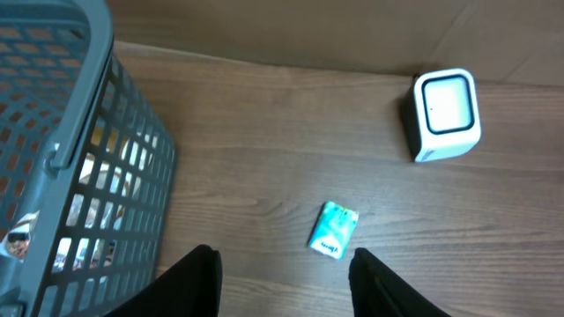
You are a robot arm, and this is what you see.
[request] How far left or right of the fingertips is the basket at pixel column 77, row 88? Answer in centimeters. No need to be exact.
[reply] 16 to the left
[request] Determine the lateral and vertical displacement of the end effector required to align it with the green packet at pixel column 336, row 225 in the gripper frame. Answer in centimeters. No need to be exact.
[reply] 8 to the right, then 20 down
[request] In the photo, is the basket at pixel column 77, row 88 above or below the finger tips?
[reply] above
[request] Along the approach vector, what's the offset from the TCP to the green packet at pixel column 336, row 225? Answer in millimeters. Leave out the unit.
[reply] 265
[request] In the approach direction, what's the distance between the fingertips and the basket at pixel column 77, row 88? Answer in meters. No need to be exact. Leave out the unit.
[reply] 0.15
